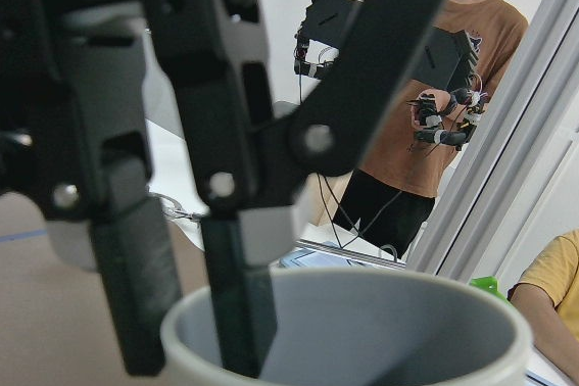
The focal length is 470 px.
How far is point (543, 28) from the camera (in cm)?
41.1
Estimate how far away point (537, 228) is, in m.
2.179
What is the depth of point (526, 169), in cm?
42.9
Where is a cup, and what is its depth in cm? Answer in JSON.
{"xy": [388, 362], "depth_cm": 15.0}
